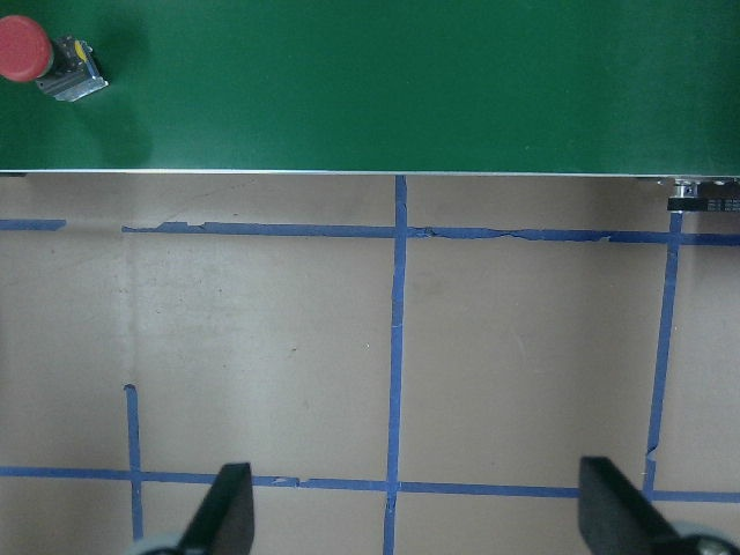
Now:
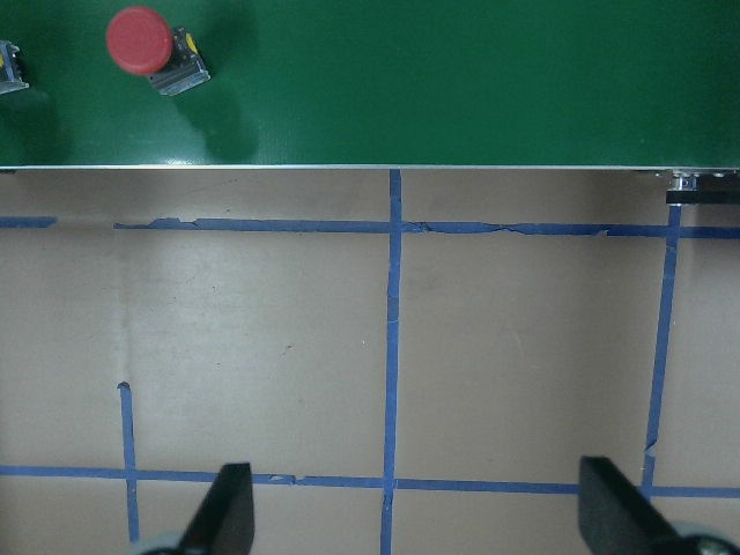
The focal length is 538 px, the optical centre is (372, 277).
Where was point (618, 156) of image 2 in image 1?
[620, 164]
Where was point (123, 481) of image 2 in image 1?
[127, 482]
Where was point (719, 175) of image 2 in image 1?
[720, 183]
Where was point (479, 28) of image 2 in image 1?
[484, 37]
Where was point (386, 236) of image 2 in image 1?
[391, 241]
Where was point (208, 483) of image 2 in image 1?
[209, 484]
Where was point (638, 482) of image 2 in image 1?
[639, 486]
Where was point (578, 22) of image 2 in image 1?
[582, 32]
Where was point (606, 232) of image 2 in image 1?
[608, 239]
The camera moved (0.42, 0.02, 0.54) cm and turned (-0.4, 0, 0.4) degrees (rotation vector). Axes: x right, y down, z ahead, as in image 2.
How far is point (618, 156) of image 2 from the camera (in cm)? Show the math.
Match in image 1: (620, 164)
Lens distortion: small
Without the rotation = (620, 164) rotated by (0.4, 0, -0.4) degrees = (620, 158)
Shift in x = 620 − 618 = 2 px, too small to triangulate
Depth ≈ 38.1 cm
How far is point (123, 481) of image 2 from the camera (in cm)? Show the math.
Match in image 1: (127, 482)
Lens distortion: small
Without the rotation = (127, 482) rotated by (0.4, 0, -0.4) degrees = (129, 479)
Shift in x = 129 − 123 = 6 px, too small to triangulate
Depth ≈ 51.4 cm
